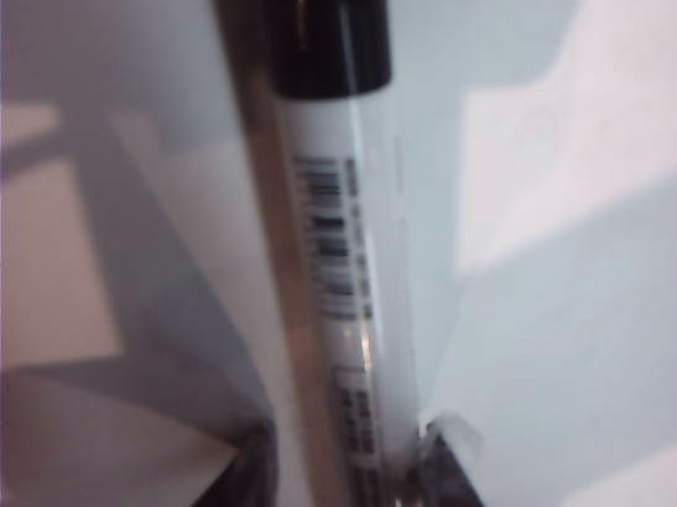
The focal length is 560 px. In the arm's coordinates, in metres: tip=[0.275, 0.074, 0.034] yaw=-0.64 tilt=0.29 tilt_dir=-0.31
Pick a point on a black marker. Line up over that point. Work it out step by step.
Black marker: pixel (329, 221)
Spot straight below the gripper: (350, 427)
Error right in the image ≈ -0.001 m
Error up in the image ≈ 0.040 m
Image right, in the arm's axes = (cos(yaw), sin(yaw)) = (cos(-0.64), sin(-0.64)) = (0.802, -0.597)
Image up, in the arm's axes = (-sin(yaw), cos(yaw)) = (0.597, 0.802)
Move = error right × image right + error up × image up = -0.001 × (0.802, -0.597) + 0.040 × (0.597, 0.802) = (0.023, 0.033) m
New position = tip + move = (0.275, 0.074) + (0.023, 0.033) = (0.298, 0.107) m
Length of the move = √(0.023² + 0.033²) = 0.040 m
Already lined up (within 0.02 m)? 0.040 ≥ 0.02, so no
